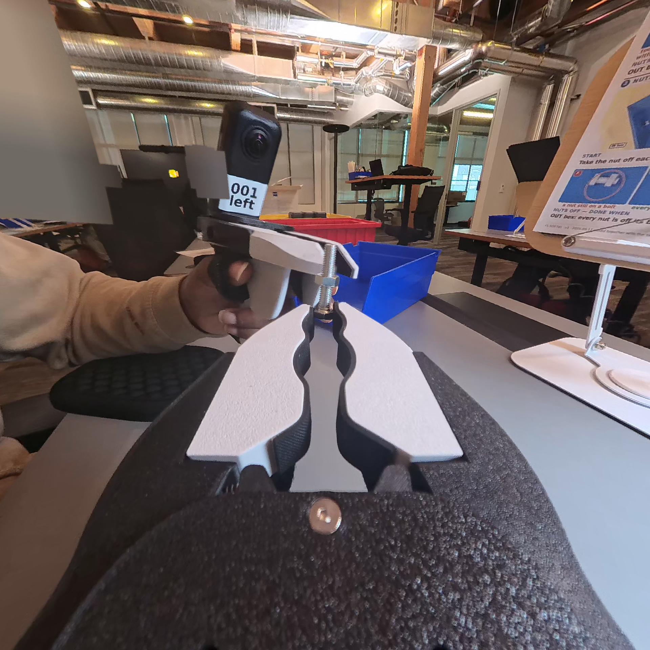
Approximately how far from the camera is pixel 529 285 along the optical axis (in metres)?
1.905

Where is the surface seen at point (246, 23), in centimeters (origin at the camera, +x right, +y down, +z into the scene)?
(-79.9, -309.0, 279.2)

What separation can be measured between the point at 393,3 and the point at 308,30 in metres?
0.954

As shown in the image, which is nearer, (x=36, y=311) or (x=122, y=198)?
(x=36, y=311)

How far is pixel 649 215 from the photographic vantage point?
0.261m

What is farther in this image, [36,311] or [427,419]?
[36,311]

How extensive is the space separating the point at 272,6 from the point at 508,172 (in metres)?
4.026

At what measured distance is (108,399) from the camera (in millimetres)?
277

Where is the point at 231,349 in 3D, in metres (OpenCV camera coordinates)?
(-0.136, 0.036, 0.395)

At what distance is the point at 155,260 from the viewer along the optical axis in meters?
1.107

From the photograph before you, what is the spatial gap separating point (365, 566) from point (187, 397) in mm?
60

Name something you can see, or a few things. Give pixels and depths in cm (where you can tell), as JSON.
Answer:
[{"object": "hex nut", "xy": [327, 280], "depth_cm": 12.2}, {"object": "white sign stand", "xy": [603, 291], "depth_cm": 32.9}, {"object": "grey table", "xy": [492, 404]}]

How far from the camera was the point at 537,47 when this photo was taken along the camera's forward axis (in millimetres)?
3821

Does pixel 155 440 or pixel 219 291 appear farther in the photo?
pixel 219 291

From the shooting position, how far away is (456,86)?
15.209 feet

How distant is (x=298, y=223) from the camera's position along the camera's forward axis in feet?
3.350

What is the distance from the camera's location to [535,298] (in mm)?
2010

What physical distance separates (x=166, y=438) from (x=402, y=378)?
6.6cm
